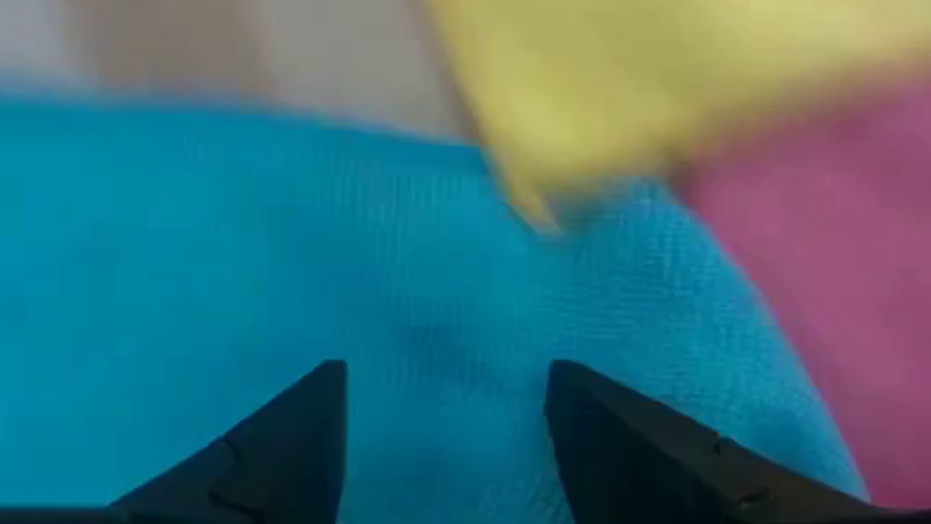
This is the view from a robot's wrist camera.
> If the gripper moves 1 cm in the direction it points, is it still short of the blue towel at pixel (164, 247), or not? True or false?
True
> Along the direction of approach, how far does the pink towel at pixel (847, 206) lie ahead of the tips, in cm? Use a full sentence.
The gripper's remaining advance to be level with the pink towel at pixel (847, 206) is 1.9 cm.
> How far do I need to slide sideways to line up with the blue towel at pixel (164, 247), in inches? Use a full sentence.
Centering the tool tip on the blue towel at pixel (164, 247) calls for a sideways translation of 2.3 in to the left.
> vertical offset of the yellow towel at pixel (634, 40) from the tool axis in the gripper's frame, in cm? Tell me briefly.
Move 5.7 cm up.
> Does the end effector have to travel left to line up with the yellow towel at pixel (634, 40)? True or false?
False
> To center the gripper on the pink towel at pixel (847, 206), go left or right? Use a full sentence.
The side of the gripper that the pink towel at pixel (847, 206) is on is the right.
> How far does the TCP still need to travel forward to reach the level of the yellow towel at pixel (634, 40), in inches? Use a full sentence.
The forward distance from the fingertips along the tool axis to the yellow towel at pixel (634, 40) is 1.4 in.
